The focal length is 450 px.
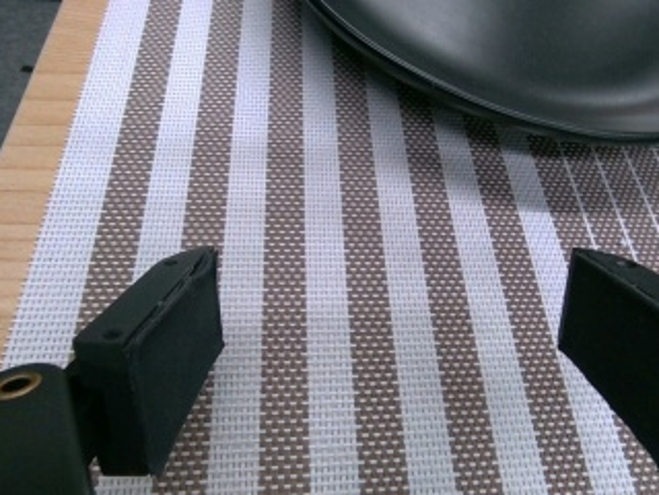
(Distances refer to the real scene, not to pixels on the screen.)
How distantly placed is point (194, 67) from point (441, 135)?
0.289ft

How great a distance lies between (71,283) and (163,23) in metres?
0.102

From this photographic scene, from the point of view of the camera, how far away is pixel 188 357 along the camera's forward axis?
0.078 m

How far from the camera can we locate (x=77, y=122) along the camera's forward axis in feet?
0.464

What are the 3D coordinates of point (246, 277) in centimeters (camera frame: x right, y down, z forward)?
(-2.2, 0.8, 12.2)

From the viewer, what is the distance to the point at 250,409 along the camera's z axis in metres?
0.107

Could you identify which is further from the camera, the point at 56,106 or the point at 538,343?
the point at 56,106

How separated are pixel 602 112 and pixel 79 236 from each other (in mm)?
166

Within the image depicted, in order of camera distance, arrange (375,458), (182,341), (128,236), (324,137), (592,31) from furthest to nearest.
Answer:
(592,31), (324,137), (128,236), (375,458), (182,341)

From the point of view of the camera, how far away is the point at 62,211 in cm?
12.7

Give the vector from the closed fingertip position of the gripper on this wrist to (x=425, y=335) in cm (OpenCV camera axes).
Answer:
(1.0, 1.6, 0.6)

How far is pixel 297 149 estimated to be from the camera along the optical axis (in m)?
0.143

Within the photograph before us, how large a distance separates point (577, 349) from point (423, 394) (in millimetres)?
40

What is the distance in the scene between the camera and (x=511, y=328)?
4.78 inches

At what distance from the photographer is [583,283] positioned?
0.276ft

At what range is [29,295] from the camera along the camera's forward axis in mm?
116

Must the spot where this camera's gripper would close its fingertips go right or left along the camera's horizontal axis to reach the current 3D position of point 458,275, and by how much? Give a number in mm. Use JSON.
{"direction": "right", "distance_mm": 22}

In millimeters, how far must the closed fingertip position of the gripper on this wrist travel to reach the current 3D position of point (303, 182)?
44

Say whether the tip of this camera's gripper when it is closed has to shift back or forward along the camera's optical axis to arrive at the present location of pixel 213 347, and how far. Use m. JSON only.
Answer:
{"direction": "back", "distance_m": 0.026}

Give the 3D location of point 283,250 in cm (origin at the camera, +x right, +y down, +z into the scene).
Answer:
(-1.3, 0.1, 12.7)

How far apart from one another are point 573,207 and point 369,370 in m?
0.088

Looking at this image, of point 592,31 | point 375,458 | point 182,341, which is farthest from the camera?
point 592,31

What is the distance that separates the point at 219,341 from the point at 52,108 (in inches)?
4.12

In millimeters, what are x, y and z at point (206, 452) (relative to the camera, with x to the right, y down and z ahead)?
(-28, 46, 102)

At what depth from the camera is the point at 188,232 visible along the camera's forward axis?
0.417 ft

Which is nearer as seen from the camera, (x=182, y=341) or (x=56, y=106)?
(x=182, y=341)
